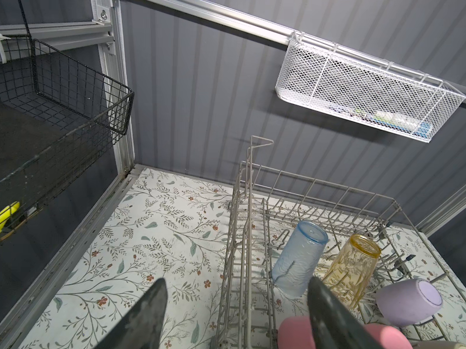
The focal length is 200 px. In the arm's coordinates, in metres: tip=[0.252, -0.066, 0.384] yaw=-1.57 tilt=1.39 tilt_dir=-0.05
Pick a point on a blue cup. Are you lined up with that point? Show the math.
Blue cup: pixel (296, 264)
Where the gripper would land if it went straight down: below the picture
Offset right in the picture ≈ 0.185 m
Offset up in the picture ≈ 0.175 m
Picture right, in the arm's axes = (cos(yaw), sin(yaw)) = (cos(-1.57), sin(-1.57)) = (0.001, -1.000)
Picture up, in the arm's axes = (-sin(yaw), cos(yaw)) = (1.000, 0.001)
Move = offset right × picture right + offset up × picture up = 0.185 × (0.001, -1.000) + 0.175 × (1.000, 0.001) = (0.175, -0.185) m
New position = tip + move = (0.252, -0.066) + (0.175, -0.185) = (0.427, -0.251) m
Length of the move = √(0.175² + (-0.185)²) = 0.255 m
Lined up (within 0.02 m)? 0.255 ≥ 0.02, so no
